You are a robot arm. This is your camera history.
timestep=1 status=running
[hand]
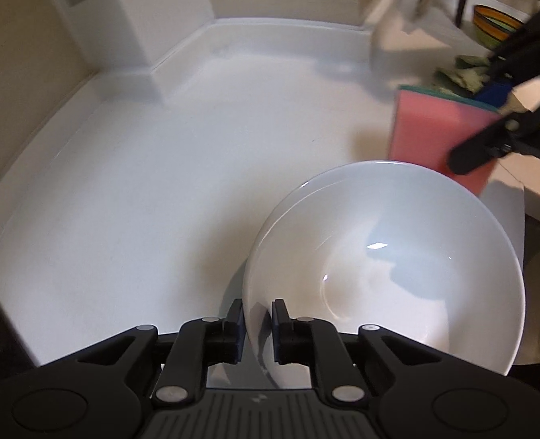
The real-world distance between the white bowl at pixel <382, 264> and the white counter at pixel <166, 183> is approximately 216 millimetres.
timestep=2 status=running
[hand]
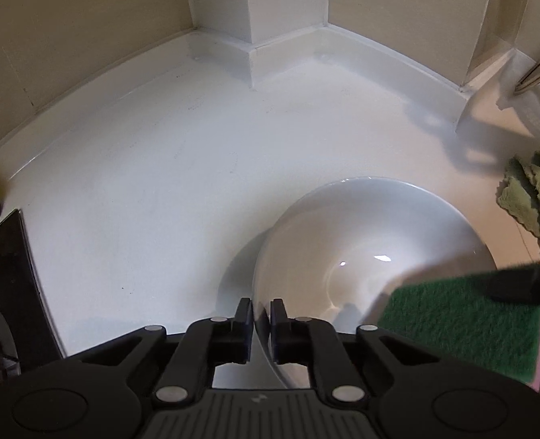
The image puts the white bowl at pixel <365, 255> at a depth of 196 millimetres.
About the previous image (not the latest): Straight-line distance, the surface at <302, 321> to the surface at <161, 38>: 384 millimetres.
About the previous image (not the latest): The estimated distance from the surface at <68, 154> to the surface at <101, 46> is 163 millimetres.
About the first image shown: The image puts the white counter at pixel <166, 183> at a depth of 290 millimetres.
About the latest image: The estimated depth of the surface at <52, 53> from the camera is 272 millimetres.
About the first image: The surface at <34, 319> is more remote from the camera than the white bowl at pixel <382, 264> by 33 millimetres.
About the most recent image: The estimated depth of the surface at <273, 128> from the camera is 326 millimetres.
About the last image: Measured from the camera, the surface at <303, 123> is 330 millimetres away.
